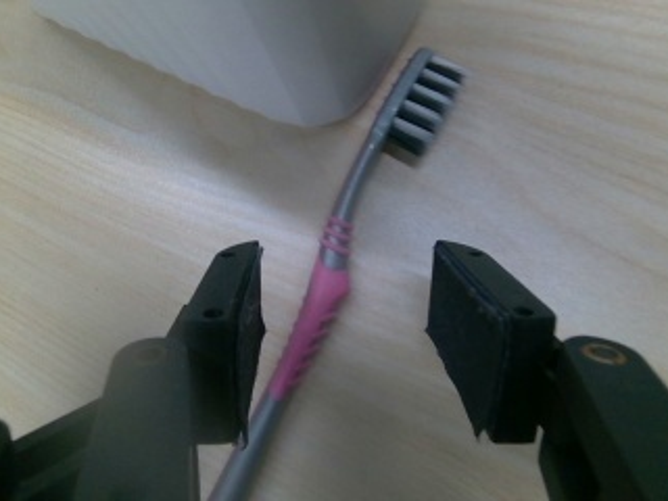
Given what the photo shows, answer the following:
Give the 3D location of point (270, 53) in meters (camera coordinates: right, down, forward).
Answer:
(-0.014, -0.043, 0.097)

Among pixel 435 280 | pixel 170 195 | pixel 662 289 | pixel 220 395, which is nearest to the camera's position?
pixel 220 395

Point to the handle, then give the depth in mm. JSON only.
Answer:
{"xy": [316, 320], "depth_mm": 125}

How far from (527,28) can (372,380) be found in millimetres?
114

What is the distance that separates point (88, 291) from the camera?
0.144 m

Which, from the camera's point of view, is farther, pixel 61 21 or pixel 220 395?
pixel 61 21

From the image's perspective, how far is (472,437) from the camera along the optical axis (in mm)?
122

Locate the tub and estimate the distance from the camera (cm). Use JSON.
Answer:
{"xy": [259, 51], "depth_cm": 9.7}

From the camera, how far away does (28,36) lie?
6.50 inches

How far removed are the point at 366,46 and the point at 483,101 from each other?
1.72 inches

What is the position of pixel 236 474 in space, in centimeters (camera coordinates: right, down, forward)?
(-2.7, 6.1, 12.2)

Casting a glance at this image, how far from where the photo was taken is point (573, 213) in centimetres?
12.9

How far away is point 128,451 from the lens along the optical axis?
0.161 feet

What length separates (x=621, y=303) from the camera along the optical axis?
0.123 m

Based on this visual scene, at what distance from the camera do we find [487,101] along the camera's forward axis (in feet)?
0.450

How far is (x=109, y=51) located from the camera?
0.520 feet

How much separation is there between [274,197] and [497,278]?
78 mm

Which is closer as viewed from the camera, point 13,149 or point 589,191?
point 589,191

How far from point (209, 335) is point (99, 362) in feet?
0.298
